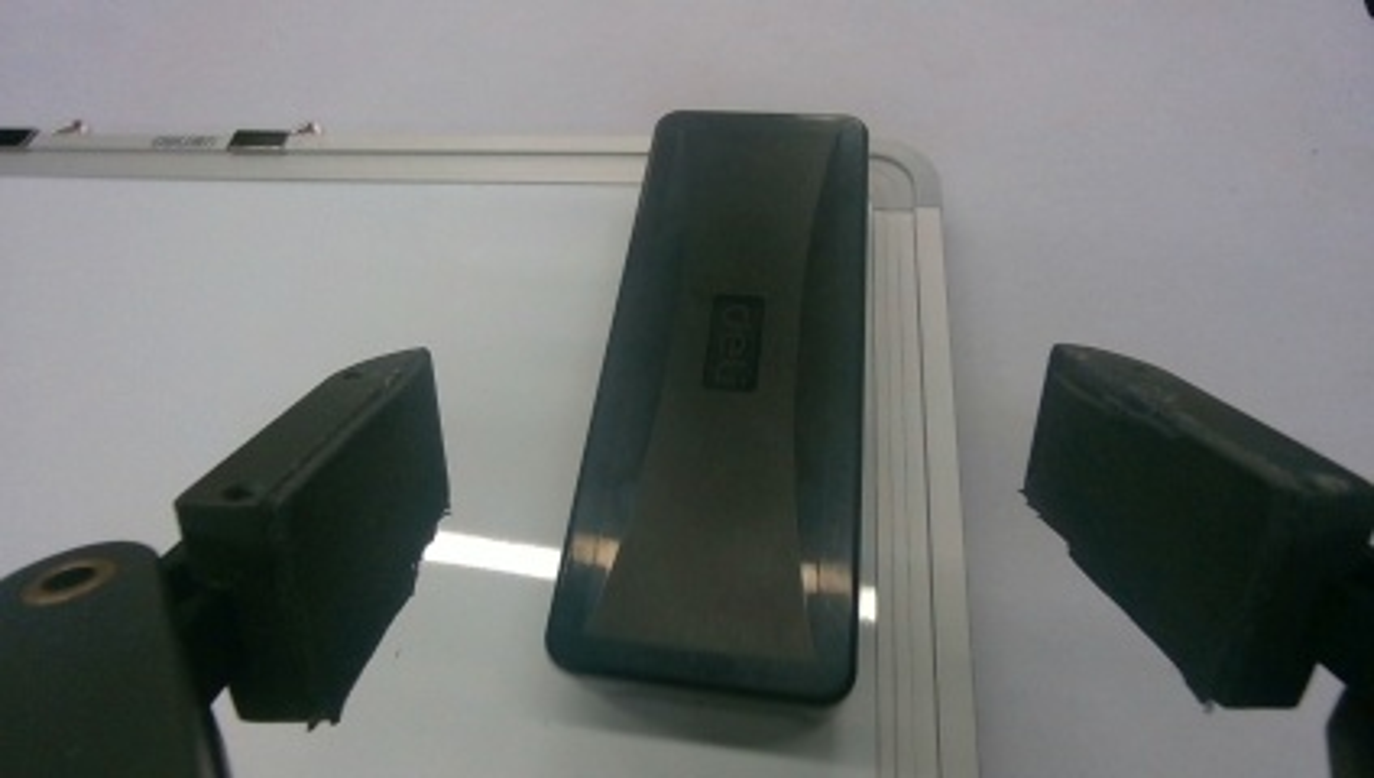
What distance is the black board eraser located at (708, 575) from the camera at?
117 millimeters
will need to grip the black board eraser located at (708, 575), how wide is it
48 millimeters
